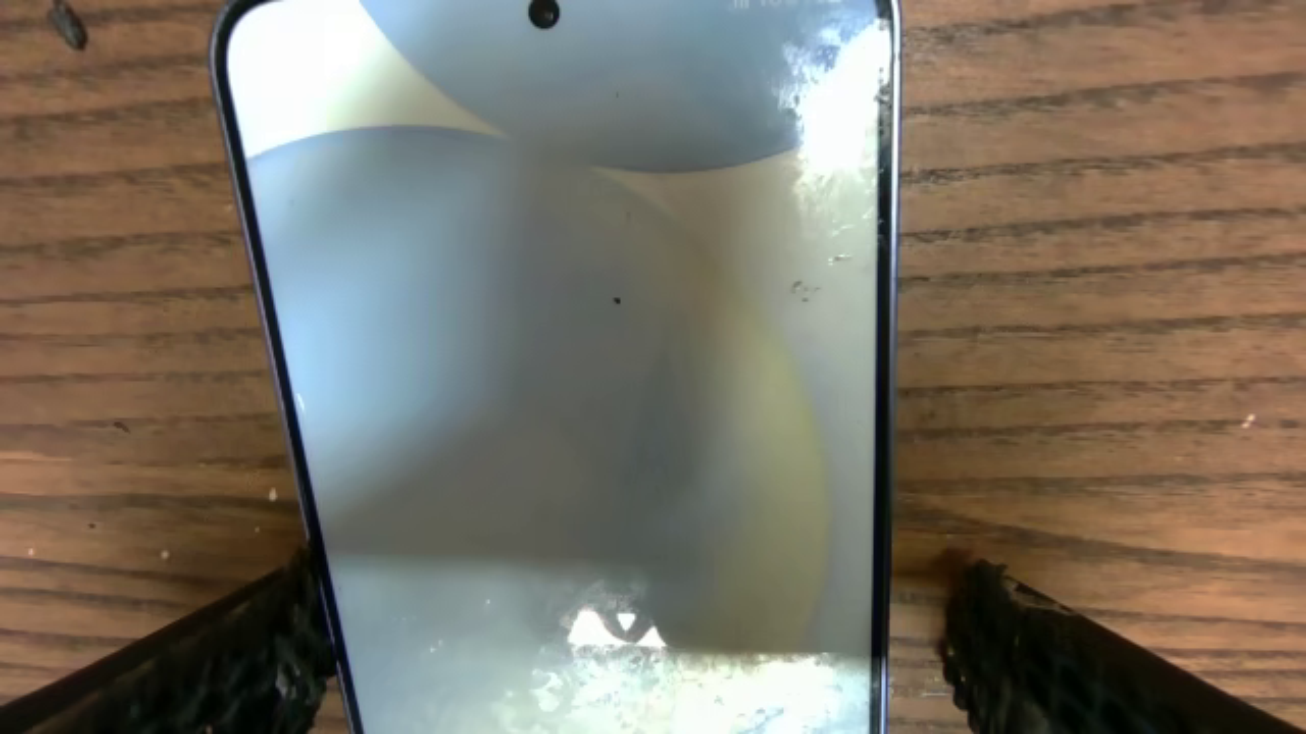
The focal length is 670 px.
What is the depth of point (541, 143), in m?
0.080
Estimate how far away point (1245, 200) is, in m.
0.084
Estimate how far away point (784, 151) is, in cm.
8.0
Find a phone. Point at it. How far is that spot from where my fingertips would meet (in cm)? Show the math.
Where the fingertips would meet: at (647, 603), depth: about 9.5 cm
Phone: at (572, 325), depth: about 8.5 cm
Ahead = object depth - fingertip depth = 8.5 - 9.5 = -1.0 cm
Right of the fingertips: about -1.0 cm
Down from the fingertips: about -3.9 cm
Straight-line distance = sqrt(ahead^2 + right^2 + down^2) = sqrt((-1.0)^2 + (-1.0)^2 + (-3.9)^2) = 4.1 cm
